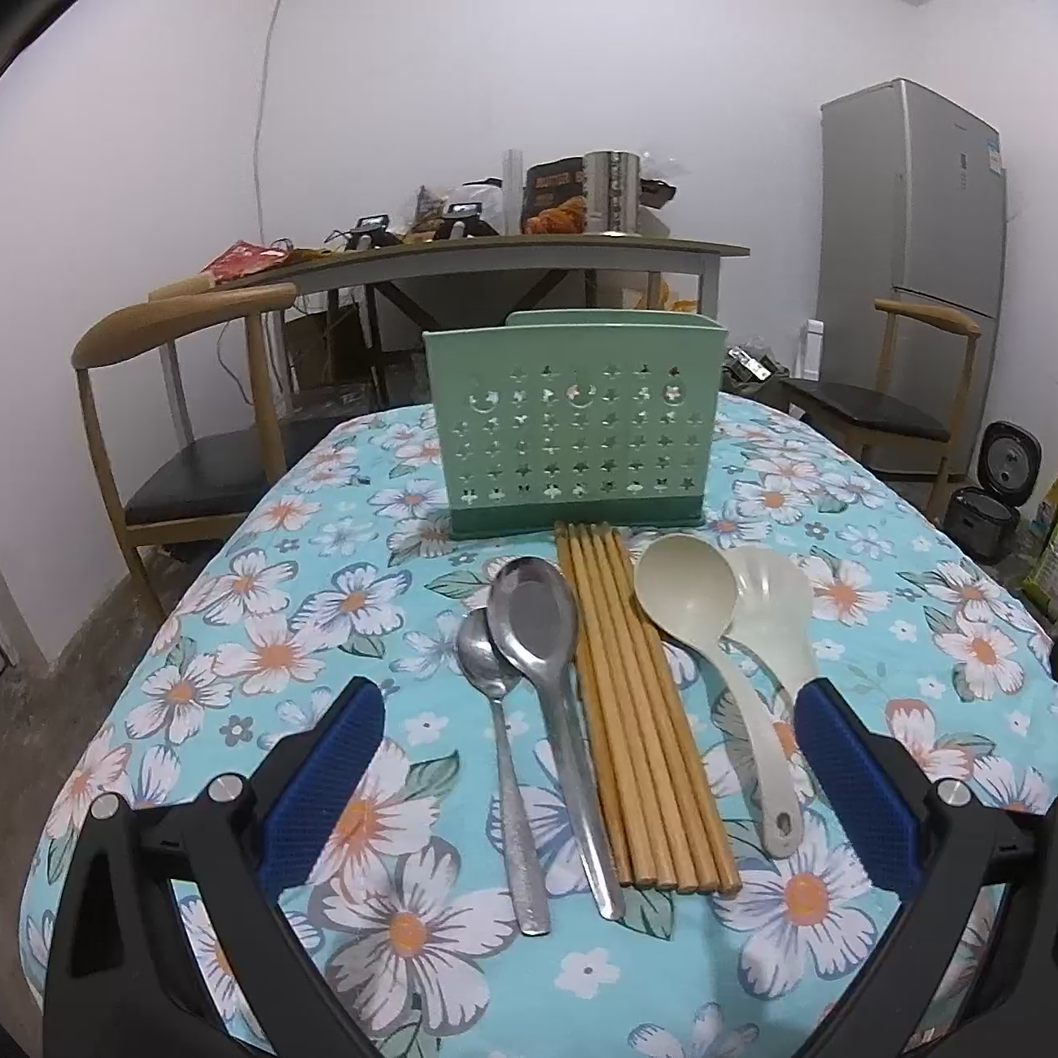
Quick one: depth of the green perforated utensil holder near (557, 420)? Roughly is fine.
Answer: roughly 29 centimeters
In this image, which is closer: the cream ladle near (684, 578) or the silver refrigerator near (915, 185)?
Answer: the cream ladle
Distance from the cream ladle near (684, 578) to the silver refrigerator near (915, 185)? Roughly is fine.
Answer: roughly 189 centimeters
Tell me the width of the green perforated utensil holder near (557, 420) in the real world. Roughly is fine.
Answer: roughly 17 centimeters
